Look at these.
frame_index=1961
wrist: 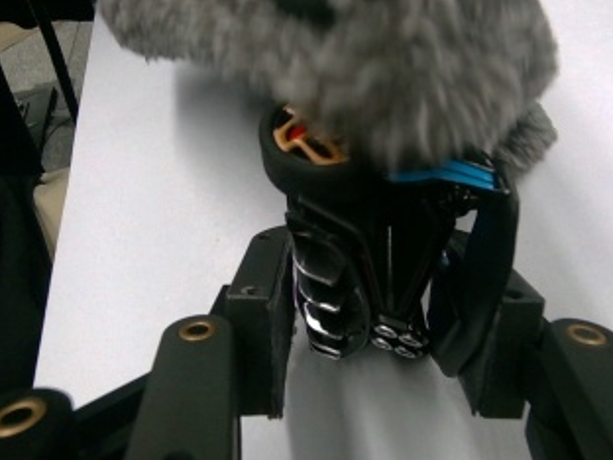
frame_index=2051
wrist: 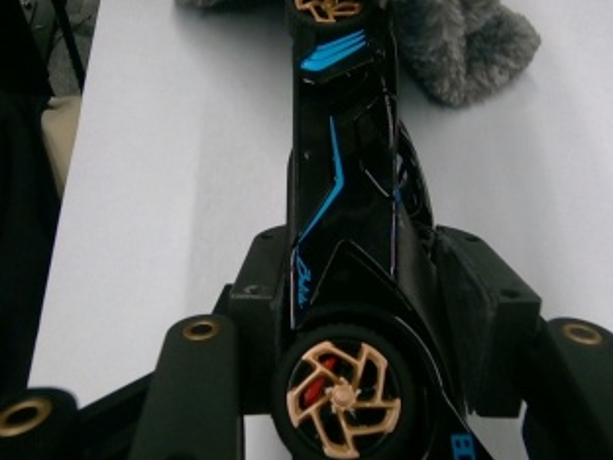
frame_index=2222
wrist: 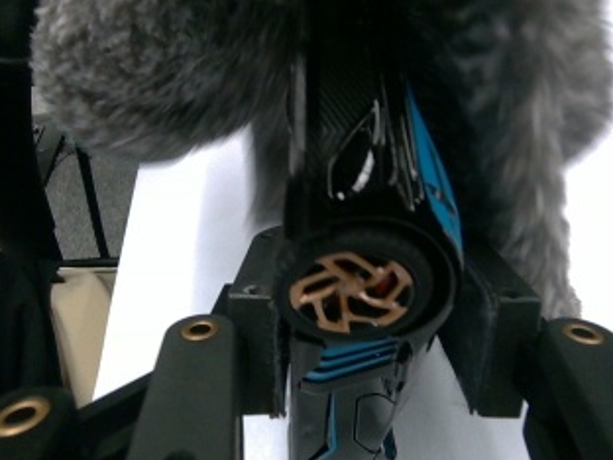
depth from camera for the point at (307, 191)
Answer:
6.8 centimetres
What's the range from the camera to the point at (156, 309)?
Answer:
19.7 centimetres
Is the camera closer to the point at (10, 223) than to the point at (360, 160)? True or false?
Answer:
false
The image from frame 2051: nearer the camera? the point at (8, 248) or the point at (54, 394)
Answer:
the point at (54, 394)
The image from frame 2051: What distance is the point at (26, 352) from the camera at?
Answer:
21.0 centimetres
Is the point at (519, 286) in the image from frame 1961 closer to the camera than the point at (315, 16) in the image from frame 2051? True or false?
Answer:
true
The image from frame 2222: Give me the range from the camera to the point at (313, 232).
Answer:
6.8 centimetres
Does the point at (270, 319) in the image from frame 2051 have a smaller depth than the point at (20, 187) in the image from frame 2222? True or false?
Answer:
true
